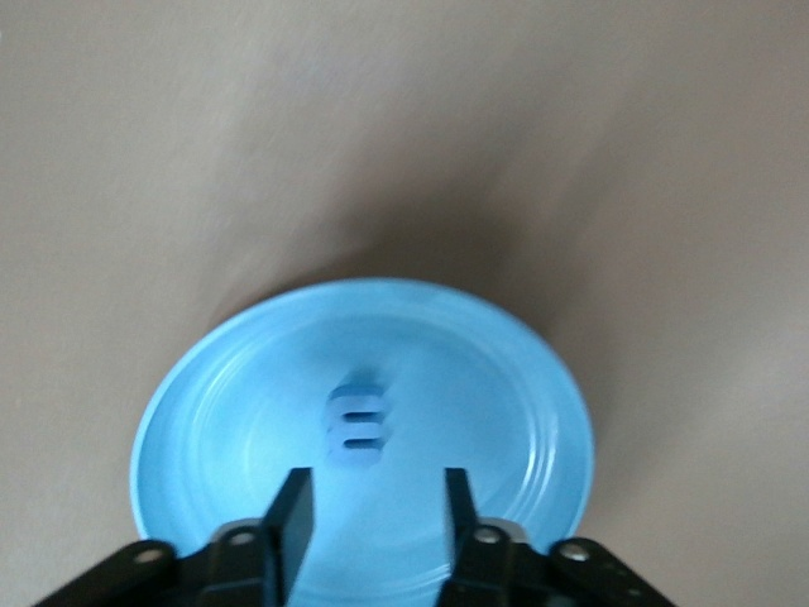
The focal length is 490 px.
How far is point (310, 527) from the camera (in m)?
0.153
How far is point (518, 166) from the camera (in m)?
0.196
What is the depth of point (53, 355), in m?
0.198
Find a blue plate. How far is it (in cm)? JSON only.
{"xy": [377, 382], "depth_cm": 21.2}
